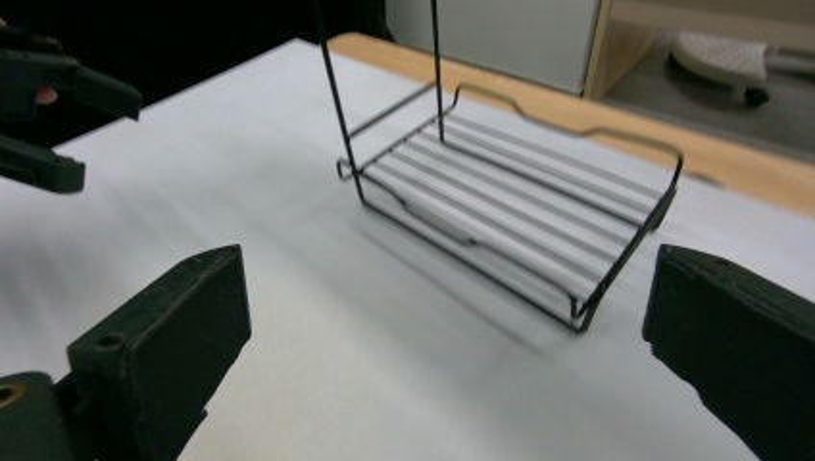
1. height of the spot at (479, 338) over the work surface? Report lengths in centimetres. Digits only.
0.0
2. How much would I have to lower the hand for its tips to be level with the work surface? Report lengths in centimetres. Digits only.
14.7
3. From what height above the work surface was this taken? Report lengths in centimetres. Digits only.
23.2
